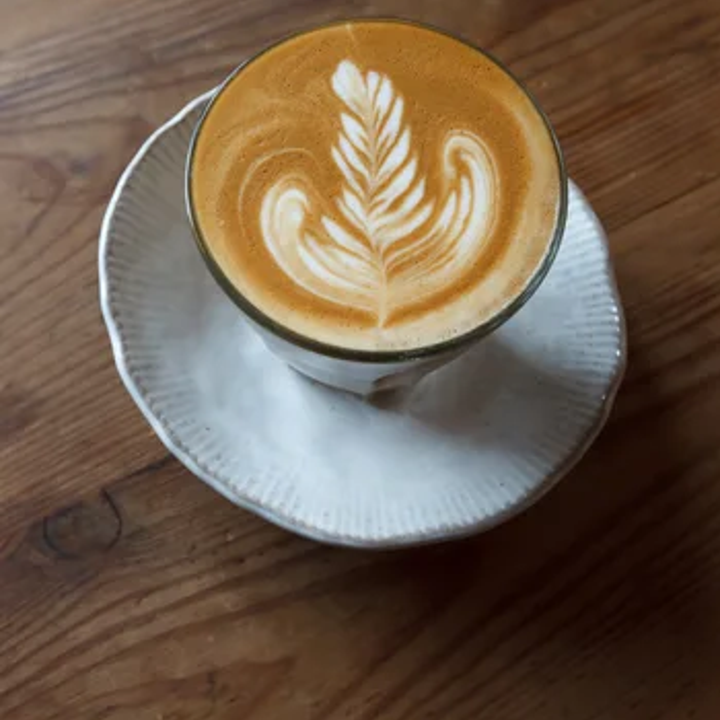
The glass cup located at (367, 361) has a depth from the camera of 0.493 m.
The straight-line distance between the latte located at (375, 186) and the glass cup located at (367, 361) is 0.047 m.
The glass cup located at (367, 361) is roughly 0.087 m across.
Side to side, the width of the white saucer located at (334, 433) is about 0.125 m.
